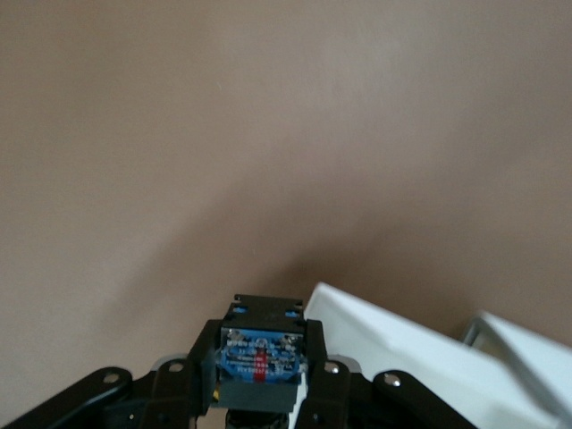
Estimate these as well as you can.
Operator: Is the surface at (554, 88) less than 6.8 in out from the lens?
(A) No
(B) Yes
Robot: A
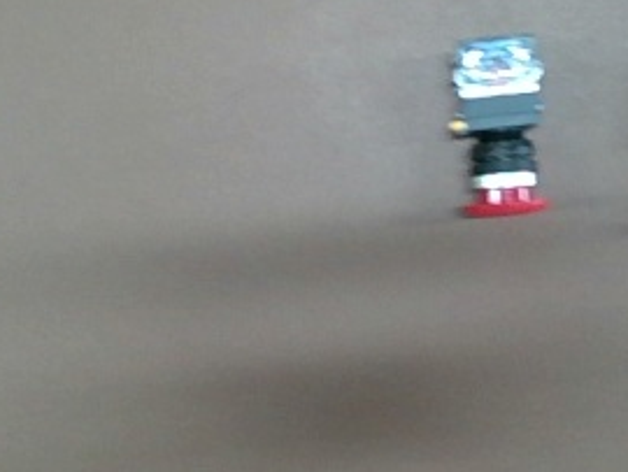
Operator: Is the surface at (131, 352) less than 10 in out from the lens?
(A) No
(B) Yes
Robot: A
